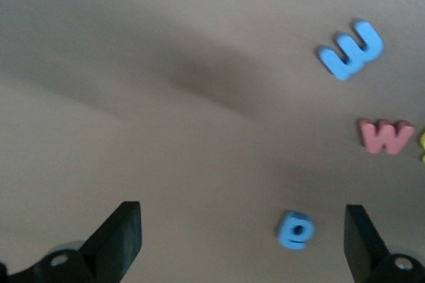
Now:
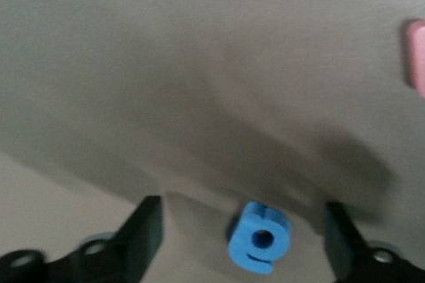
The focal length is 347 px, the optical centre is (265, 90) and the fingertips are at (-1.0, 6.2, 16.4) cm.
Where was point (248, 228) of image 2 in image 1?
[289, 225]
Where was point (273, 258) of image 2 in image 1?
[304, 239]
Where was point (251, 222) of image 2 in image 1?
[291, 221]
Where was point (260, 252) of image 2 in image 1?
[297, 237]
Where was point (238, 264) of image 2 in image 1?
[283, 245]
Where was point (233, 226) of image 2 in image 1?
[279, 225]
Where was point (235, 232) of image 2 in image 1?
[281, 227]
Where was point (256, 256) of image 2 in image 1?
[293, 240]
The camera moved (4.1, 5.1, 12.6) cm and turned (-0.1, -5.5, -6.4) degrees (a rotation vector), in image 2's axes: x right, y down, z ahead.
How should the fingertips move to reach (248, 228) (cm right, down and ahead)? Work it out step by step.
Same point in image 1: (289, 225)
Lens distortion: small
Without the rotation = (289, 225) rotated by (0.1, 5.5, 6.4) degrees = (307, 229)
Parallax in x = 307 - 248 = 59 px
Pixels from centre = 307 - 265 = 42 px
Depth = (focal length × move right - pixels from centre × move ahead) / parallax = (347 × 4.1 - 42 × 12.6) / 59 = (1422.7 - 529.2) / 59 = 893.5 / 59 = 15.1 cm
Right of the camera = (x - centre x) × depth / focal length = (248 - 265) × 15.1 / 347 = -0.7 cm
Down from the camera = (y - centre y) × depth / focal length = (228 - 90) × 15.1 / 347 = 6.0 cm
From the fingertips = (right, down, depth) - fingertips = (-0.7, 6.0, 15.1) - (-1.0, 6.2, 16.4) = (0.3, -0.2, -1.3) cm
Would the fingertips close on that exact spot? yes
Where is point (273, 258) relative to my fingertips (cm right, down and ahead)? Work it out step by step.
Same point in image 1: (304, 239)
Lens distortion: small
Without the rotation = (304, 239) rotated by (0.1, 5.5, 6.4) degrees = (321, 246)
Parallax in x = 321 - 273 = 48 px
Pixels from centre = 321 - 265 = 56 px
Depth = (focal length × move right - pixels from centre × move ahead) / parallax = (347 × 4.1 - 56 × 12.6) / 48 = (1422.7 - 705.6) / 48 = 717.1 / 48 = 14.9 cm
Right of the camera = (x - centre x) × depth / focal length = (273 - 265) × 14.9 / 347 = 0.3 cm
Down from the camera = (y - centre y) × depth / focal length = (258 - 90) × 14.9 / 347 = 7.2 cm
From the fingertips = (right, down, depth) - fingertips = (0.3, 7.2, 14.9) - (-1.0, 6.2, 16.4) = (1.3, 1.0, -1.5) cm
Would the fingertips close on that exact spot? yes
